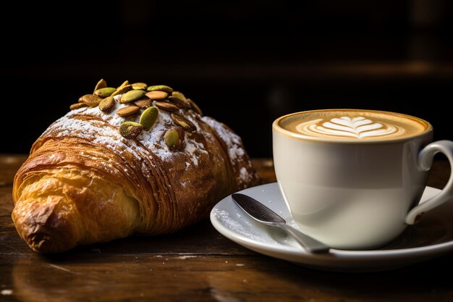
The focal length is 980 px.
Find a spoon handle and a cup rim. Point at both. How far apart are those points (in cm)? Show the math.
Spoon handle: pixel (305, 240), depth ~ 50.1 cm
Cup rim: pixel (349, 141), depth ~ 50.1 cm
Offset in the image plane ~ 5.5 cm
Depth offset = 50.1 - 50.1 = 0.0 cm
Straight-line distance = sqrt(offset in the image plane**2 + depth offset**2) = sqrt(5.5**2 + 0.0**2) = 5.5 cm
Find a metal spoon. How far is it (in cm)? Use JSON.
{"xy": [276, 221], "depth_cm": 54.6}
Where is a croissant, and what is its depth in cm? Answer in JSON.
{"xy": [126, 169], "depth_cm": 55.8}
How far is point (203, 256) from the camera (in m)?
0.545
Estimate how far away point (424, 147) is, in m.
0.516
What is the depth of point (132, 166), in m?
0.561
